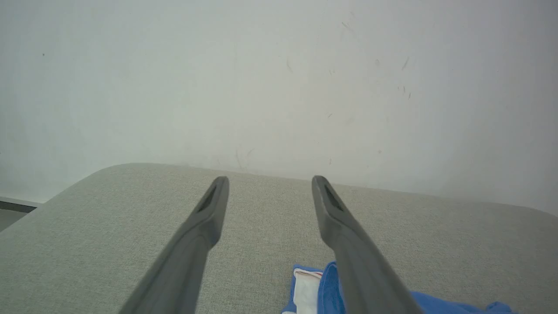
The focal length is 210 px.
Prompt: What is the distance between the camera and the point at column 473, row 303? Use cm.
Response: About 22.1 centimeters.

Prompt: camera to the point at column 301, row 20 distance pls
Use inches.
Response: The depth is 18.2 inches.

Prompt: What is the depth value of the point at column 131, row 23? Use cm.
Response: The point at column 131, row 23 sits about 47.6 centimeters away.

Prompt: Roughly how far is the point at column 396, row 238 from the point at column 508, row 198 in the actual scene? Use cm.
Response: 60.9 centimeters or so.

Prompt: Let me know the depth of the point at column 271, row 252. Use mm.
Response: 261 millimeters from the camera.

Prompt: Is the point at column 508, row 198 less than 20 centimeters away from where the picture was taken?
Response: No.

